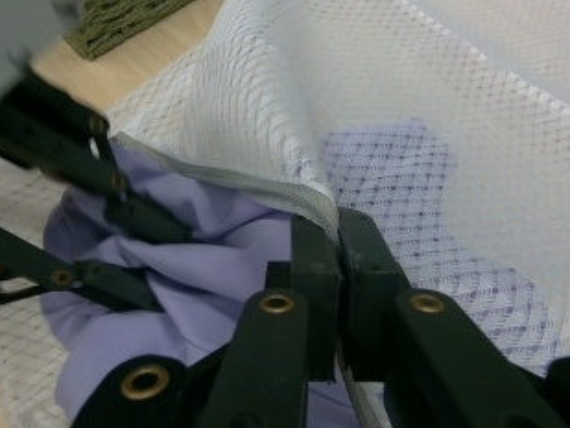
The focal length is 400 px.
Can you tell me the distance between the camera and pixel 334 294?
0.259 feet

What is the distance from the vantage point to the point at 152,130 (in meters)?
0.231

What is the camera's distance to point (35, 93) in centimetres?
14.9

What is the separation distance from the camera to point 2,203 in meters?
0.223

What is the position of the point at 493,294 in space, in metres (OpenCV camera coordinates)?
(0.098, 0.038, 0.184)

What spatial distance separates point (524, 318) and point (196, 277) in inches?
5.83

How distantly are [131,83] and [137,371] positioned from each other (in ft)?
0.775

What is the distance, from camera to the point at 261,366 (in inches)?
2.25

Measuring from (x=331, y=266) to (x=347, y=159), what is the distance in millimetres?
142

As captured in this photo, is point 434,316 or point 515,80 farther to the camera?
point 515,80

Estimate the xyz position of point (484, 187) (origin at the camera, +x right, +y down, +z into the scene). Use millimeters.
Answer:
(108, -14, 214)

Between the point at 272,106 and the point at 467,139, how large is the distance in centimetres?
13.4

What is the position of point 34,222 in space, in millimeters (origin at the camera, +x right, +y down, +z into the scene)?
(-135, 4, 217)

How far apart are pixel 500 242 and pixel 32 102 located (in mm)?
216

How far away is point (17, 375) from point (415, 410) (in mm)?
199

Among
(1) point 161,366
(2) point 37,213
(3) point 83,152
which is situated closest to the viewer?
(1) point 161,366

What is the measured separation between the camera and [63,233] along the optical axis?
0.617 feet

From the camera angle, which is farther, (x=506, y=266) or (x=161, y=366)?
(x=506, y=266)

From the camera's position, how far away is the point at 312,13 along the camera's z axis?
25.3cm

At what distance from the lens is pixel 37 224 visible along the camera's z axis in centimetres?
21.6

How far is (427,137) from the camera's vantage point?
22.6cm

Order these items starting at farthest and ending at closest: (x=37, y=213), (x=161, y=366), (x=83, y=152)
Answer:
(x=37, y=213), (x=83, y=152), (x=161, y=366)

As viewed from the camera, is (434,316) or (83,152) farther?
(83,152)
